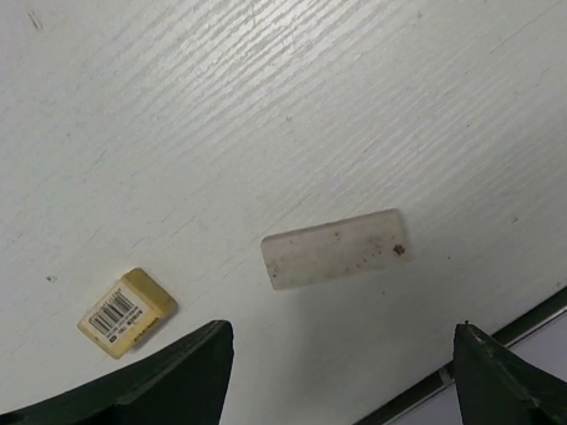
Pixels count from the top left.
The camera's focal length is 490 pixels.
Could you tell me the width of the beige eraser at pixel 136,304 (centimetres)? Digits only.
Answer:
2.2
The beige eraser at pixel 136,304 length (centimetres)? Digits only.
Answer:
3.4
